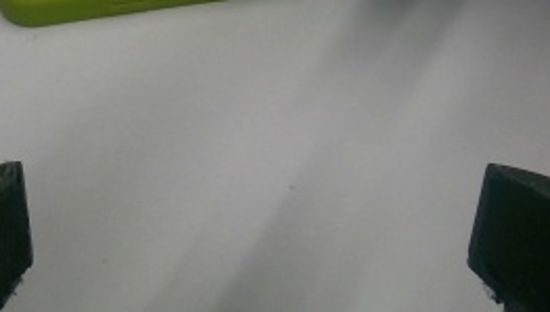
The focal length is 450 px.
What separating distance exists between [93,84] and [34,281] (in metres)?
0.079

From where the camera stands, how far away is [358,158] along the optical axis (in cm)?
18.6

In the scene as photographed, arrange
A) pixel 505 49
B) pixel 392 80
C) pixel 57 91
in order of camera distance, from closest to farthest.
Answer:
pixel 57 91 → pixel 392 80 → pixel 505 49

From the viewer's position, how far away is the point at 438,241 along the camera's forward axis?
0.176 m

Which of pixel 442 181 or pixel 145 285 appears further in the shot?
pixel 442 181

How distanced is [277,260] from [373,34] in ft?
0.407

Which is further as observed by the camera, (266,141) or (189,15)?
(189,15)

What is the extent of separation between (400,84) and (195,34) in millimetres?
94

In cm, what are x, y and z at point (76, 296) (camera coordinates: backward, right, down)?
(-13.3, -6.1, 4.4)

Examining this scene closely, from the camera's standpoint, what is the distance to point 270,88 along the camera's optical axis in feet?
0.632

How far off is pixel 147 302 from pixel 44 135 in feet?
0.237

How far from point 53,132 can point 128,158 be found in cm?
3.0

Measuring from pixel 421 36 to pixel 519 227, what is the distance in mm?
173

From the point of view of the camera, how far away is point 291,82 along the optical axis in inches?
7.76

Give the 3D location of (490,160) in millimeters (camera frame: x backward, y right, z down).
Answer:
(-202, 88, 2)

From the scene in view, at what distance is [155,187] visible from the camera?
15.8 centimetres

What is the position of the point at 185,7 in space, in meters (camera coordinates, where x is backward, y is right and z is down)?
(-0.205, -0.042, -0.069)

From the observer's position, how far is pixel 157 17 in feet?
0.650

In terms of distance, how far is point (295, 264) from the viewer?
157 millimetres

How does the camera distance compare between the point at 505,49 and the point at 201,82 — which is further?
the point at 505,49

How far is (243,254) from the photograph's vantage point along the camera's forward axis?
15.4 centimetres

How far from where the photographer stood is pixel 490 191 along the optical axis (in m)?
0.082

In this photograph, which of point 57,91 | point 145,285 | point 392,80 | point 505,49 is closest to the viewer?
point 145,285
